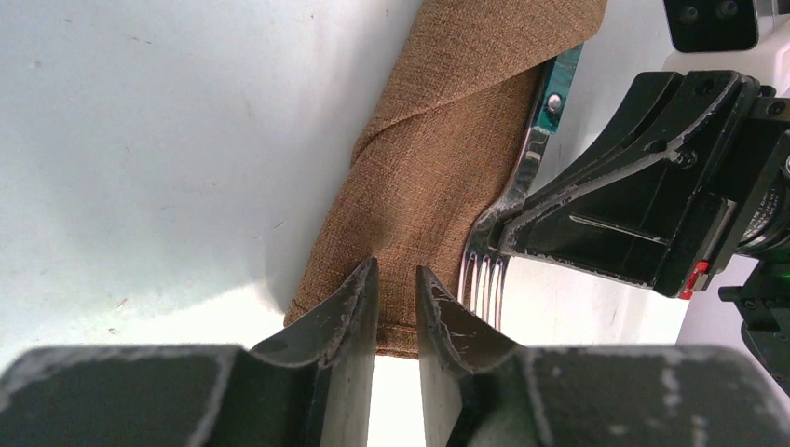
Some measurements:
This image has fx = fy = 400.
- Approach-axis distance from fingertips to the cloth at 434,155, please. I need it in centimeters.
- Approximately 3.7 centimeters
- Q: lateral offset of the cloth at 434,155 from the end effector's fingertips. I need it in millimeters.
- 16 millimeters to the right
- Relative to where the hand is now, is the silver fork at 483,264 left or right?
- Right
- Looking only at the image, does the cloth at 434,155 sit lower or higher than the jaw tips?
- Higher
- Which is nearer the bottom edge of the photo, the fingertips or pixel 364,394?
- Pixel 364,394
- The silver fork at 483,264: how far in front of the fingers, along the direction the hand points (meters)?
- Approximately 0.024 meters
